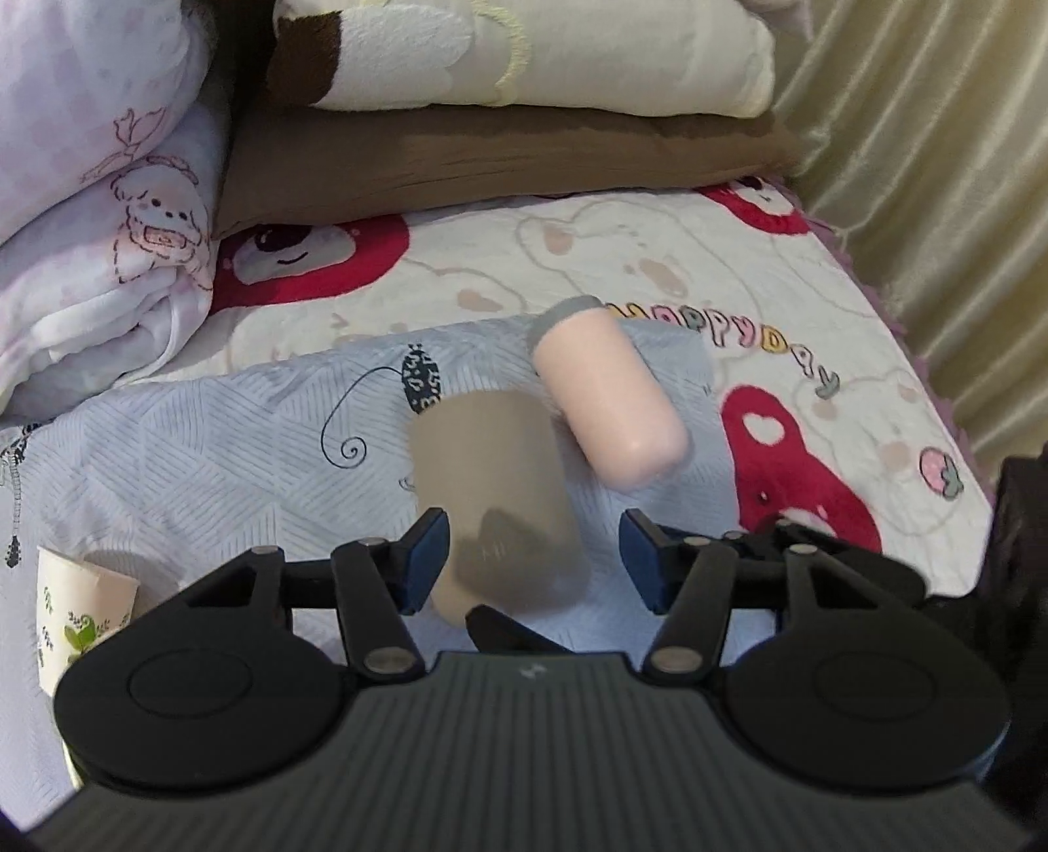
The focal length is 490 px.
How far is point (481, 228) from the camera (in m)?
0.430
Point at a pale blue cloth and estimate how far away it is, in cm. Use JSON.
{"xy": [216, 460], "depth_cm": 25.6}
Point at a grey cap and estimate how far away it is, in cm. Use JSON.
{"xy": [564, 314], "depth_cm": 29.0}
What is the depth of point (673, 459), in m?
0.270
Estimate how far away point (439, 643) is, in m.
0.230
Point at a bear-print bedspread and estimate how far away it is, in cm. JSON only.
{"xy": [819, 342], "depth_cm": 45.2}
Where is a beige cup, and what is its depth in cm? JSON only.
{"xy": [498, 497], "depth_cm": 20.5}
